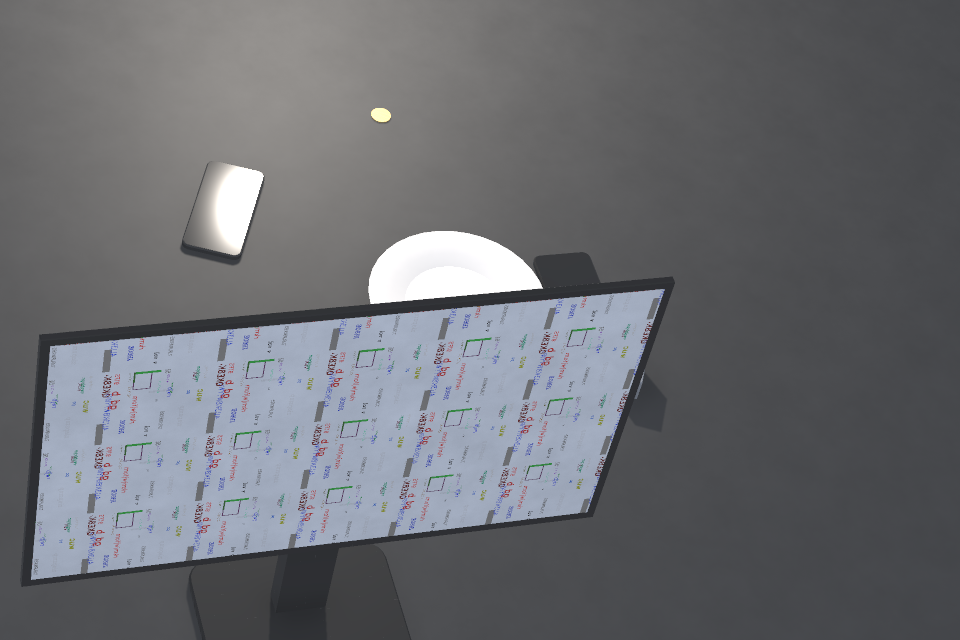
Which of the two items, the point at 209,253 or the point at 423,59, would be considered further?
the point at 423,59

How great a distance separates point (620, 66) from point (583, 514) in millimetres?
889

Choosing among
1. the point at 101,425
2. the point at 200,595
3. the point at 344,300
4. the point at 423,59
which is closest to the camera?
the point at 101,425

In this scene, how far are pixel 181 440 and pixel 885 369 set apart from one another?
1.054 meters

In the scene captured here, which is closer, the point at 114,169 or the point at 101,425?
the point at 101,425

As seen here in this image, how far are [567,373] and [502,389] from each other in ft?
0.219

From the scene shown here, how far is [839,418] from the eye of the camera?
3.046 meters

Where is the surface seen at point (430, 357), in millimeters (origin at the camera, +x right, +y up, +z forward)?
(-47, -36, 2418)

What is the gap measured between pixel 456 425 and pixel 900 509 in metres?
0.697

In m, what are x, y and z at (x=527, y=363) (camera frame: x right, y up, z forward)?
(0.046, -0.042, 2.467)

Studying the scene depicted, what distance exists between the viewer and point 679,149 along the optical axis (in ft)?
10.858

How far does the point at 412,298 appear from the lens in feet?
9.989

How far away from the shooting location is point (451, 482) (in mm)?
2587

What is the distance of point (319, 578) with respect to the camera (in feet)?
8.770

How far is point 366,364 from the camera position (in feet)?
7.869

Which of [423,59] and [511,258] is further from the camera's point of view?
[423,59]

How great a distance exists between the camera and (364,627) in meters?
2.709

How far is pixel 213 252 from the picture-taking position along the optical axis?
3.033 meters

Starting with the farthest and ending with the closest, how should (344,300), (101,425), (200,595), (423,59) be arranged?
1. (423,59)
2. (344,300)
3. (200,595)
4. (101,425)

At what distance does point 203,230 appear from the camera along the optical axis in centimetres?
305.1

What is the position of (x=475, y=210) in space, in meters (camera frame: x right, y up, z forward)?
(-0.006, 0.137, 3.168)

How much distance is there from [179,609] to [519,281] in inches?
25.29

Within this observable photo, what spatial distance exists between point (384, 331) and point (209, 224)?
742 mm
